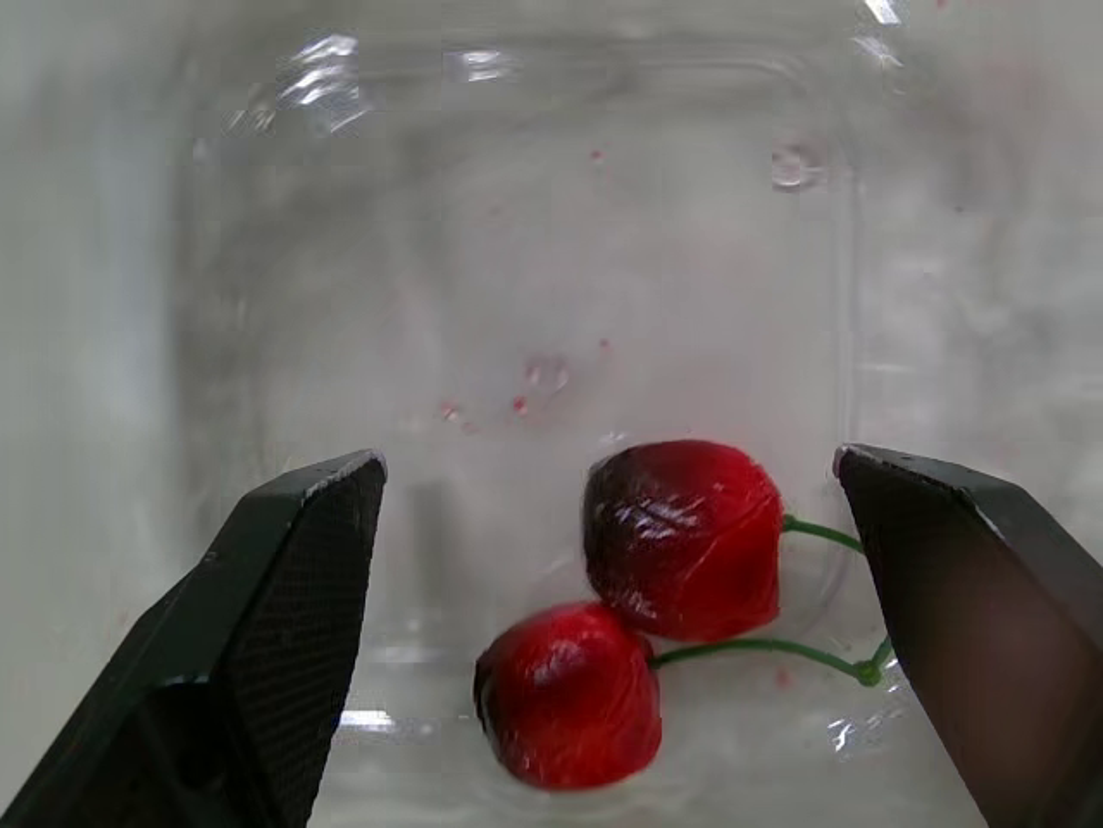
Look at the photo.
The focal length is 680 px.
gripper opening for the red cherry at pixel x=564, y=682:
3 cm
line length the red cherry at pixel x=564, y=682 to the green stem at pixel x=824, y=530:
5 cm
